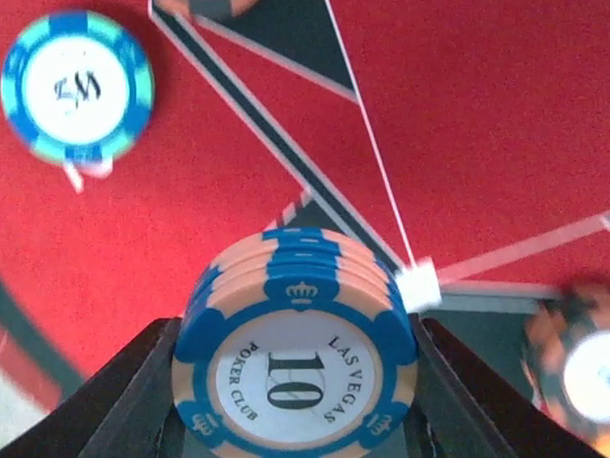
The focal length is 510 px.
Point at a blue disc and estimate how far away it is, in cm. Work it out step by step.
Pixel: (76, 79)
Edge pixels: (0, 90), (153, 84)
Span in the image = √((153 − 0)² + (90 − 84)²) = 153 px
Real span ≈ 4.1 cm
Distance from the camera = focal length × real span ÷ span in the image = 510 × 4.1 ÷ 153 = 13.7 cm
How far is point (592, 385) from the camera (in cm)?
14.8
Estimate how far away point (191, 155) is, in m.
0.149
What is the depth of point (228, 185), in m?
0.150
